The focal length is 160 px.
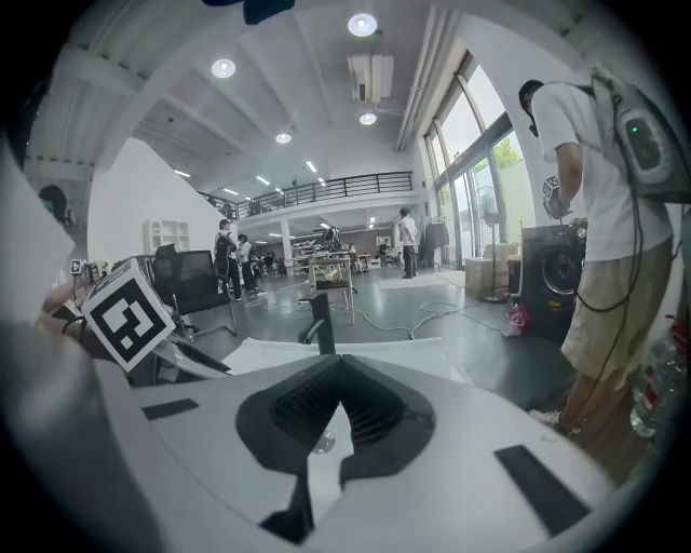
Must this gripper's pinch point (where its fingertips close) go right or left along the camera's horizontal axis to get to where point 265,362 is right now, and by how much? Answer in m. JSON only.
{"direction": "left", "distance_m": 0.214}

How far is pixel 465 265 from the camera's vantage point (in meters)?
2.23

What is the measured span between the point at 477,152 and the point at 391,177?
3.31m

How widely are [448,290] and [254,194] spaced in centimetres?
764.4

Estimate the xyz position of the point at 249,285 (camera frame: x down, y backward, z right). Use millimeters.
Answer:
(291, -3865, -2454)

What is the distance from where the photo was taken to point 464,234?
3.24 meters

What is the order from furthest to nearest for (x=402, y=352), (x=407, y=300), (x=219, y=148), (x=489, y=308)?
(x=219, y=148), (x=407, y=300), (x=489, y=308), (x=402, y=352)

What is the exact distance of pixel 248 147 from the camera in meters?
4.68

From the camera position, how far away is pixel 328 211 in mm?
5443

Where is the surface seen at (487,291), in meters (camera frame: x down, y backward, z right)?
(0.232, -1.843, 1.976)

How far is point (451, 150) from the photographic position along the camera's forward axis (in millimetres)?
2903

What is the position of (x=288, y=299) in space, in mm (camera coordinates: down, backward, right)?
(463, -2875, -1028)

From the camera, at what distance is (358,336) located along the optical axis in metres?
1.38

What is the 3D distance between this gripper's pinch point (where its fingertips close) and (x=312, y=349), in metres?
0.37

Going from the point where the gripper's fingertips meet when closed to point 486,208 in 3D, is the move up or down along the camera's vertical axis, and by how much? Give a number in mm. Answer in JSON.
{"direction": "up", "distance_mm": 1254}

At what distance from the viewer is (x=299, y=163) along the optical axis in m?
5.37

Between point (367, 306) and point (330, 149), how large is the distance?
19.205ft

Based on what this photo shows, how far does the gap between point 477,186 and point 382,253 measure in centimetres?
395.0

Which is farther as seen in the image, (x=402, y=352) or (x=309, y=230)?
(x=309, y=230)

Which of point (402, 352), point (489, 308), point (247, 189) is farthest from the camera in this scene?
point (247, 189)

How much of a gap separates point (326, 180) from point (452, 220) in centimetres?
438.3

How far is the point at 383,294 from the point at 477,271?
4.699ft

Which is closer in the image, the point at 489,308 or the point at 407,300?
the point at 489,308

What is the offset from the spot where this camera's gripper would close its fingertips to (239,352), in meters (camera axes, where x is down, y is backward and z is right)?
(0.194, -0.327, -0.327)

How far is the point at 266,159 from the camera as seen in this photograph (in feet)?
16.91

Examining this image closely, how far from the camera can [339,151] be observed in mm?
5106

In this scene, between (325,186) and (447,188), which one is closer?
(447,188)
